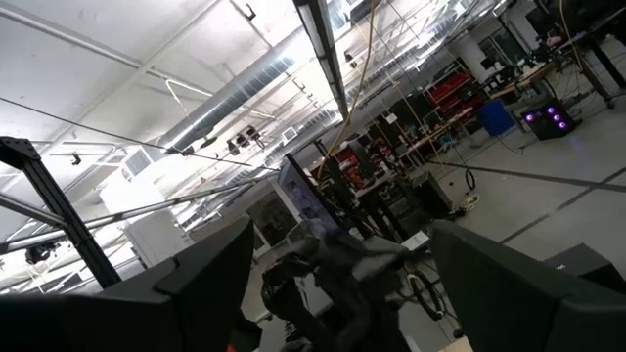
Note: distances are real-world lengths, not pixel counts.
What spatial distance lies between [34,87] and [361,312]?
3075mm

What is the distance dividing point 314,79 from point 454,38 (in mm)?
2296

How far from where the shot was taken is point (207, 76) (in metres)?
3.717

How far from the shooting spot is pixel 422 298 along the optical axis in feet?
5.139

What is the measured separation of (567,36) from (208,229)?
5.453 m

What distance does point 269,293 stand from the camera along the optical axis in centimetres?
69.9

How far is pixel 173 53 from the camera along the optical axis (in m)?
3.033

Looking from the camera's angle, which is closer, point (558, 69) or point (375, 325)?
point (375, 325)

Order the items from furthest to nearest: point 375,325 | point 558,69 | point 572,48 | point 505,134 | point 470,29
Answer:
1. point 505,134
2. point 470,29
3. point 558,69
4. point 572,48
5. point 375,325

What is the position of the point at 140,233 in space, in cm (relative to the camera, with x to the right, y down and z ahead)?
(-233.1, 75.5, 426.4)

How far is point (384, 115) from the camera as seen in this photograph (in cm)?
523.5

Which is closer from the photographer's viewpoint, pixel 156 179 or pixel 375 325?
pixel 375 325

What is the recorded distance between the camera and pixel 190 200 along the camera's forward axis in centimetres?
479.5

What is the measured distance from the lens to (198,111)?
376.4cm

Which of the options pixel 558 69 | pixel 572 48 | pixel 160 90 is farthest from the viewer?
pixel 558 69

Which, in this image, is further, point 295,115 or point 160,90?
point 295,115

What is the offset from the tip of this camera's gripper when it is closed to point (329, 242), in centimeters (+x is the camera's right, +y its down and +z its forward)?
(1.5, 8.7, 41.1)

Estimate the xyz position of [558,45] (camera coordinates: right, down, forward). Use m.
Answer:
(3.017, -1.618, 3.867)

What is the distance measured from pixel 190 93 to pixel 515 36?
470.5cm

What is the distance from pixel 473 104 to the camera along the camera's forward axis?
5128 mm

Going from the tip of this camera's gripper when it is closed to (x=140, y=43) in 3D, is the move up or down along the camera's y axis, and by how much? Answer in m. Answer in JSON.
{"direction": "up", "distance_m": 1.155}

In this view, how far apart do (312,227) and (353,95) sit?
4281 mm

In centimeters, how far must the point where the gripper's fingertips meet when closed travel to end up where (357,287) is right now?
44.2

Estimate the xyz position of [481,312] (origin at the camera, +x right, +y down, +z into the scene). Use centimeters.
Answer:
(4.2, 3.4, 7.9)

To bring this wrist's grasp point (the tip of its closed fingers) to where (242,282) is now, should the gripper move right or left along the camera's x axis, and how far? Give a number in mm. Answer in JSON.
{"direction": "left", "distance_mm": 32}

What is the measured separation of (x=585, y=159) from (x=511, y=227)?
3.642 feet

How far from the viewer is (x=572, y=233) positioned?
2.334 metres
